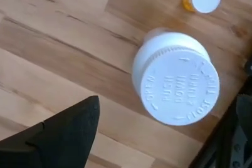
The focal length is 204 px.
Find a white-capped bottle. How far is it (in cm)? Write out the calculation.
Location: (175, 78)
Opposite edges: (138, 94), (209, 58)
Apparent span = sqrt((209 - 138)^2 + (94 - 58)^2) = 80 px
Actual span: about 4.9 cm
Depth = focal length * actual span / apparent span = 204 * 4.9 / 80 = 12.5 cm
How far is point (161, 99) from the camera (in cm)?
12.7
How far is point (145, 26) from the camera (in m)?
0.235
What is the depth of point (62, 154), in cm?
7.0
